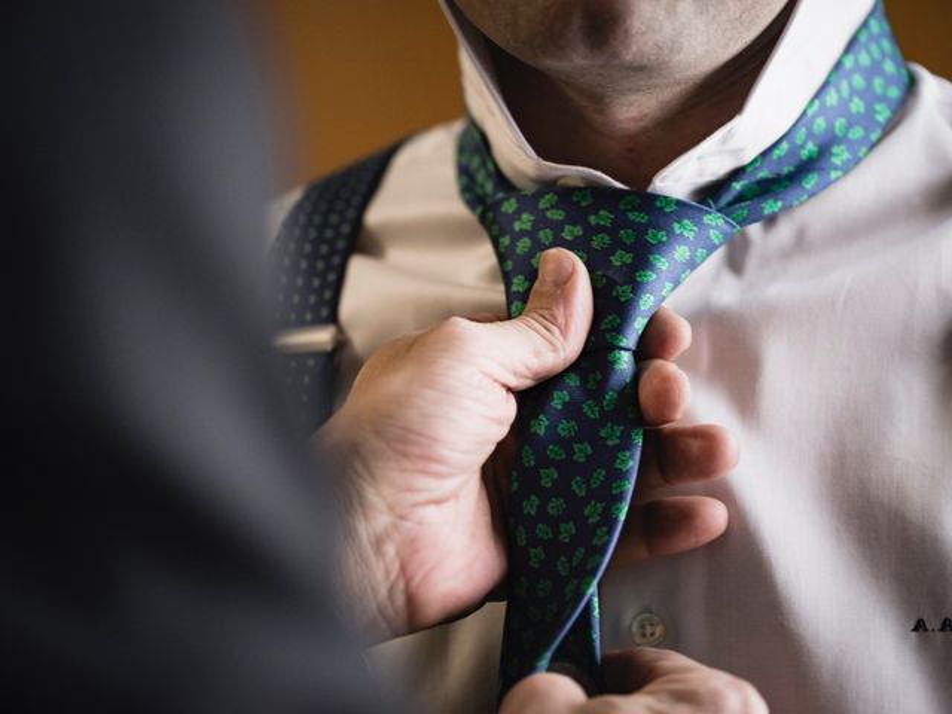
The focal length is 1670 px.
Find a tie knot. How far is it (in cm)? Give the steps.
Pixel: (607, 247)
Opposite edges: (491, 235), (720, 244)
Apparent span = sqrt((720 - 491)^2 + (244 - 235)^2) = 229 px
True span: about 5.8 cm
Depth = focal length * true span / apparent span = 1670 * 5.8 / 229 = 42.3 cm
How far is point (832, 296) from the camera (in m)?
0.43
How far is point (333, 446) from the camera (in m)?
0.40
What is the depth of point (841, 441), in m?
0.42
